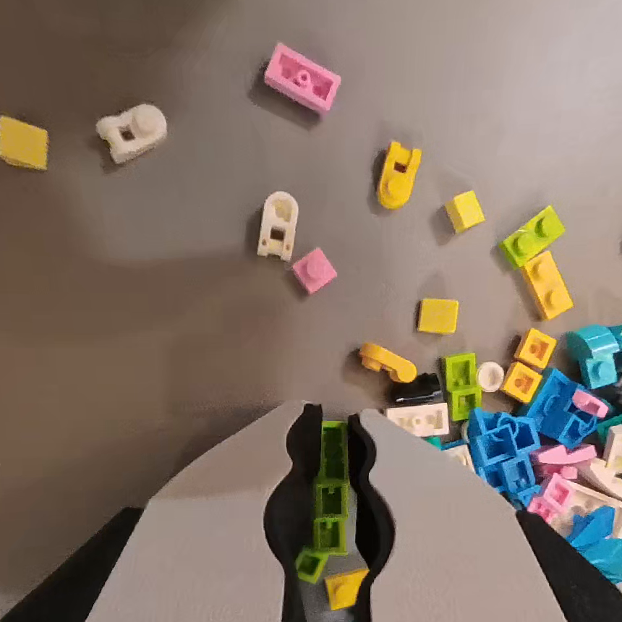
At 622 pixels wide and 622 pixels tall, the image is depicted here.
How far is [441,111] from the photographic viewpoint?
161mm

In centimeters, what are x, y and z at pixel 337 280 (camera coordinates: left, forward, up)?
(-0.7, 15.1, 0.5)

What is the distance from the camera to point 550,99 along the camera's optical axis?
0.547 feet

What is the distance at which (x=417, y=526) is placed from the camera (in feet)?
0.278

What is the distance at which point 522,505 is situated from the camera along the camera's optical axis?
0.461 feet

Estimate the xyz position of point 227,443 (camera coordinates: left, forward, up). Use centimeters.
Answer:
(1.6, 10.8, -2.6)

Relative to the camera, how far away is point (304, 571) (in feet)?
0.447

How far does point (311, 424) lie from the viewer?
4.83 inches

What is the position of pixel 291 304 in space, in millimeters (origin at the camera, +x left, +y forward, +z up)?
(5, 148, -1)

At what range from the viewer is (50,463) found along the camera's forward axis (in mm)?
134

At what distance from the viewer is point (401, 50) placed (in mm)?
162

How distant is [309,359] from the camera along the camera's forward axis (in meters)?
0.147
